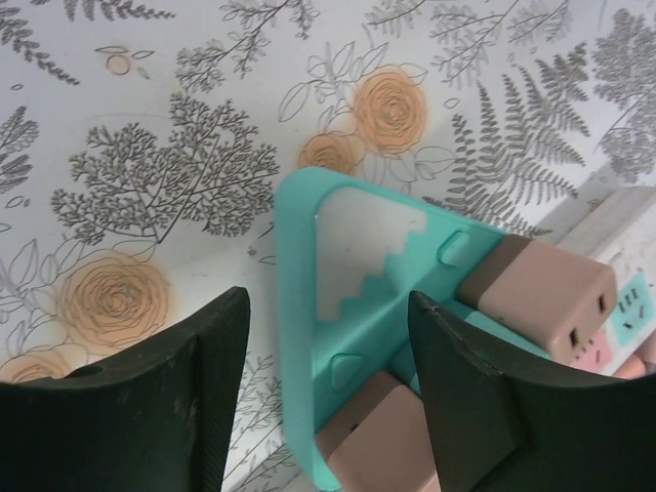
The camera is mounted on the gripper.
(1) Tell the distance of the fingers tips to the teal triangular socket block near (354, 278).
(1) 4.5 inches
(2) 1.1 inches
(3) 0.5 inches
(4) 2.2 inches
Solution: (3)
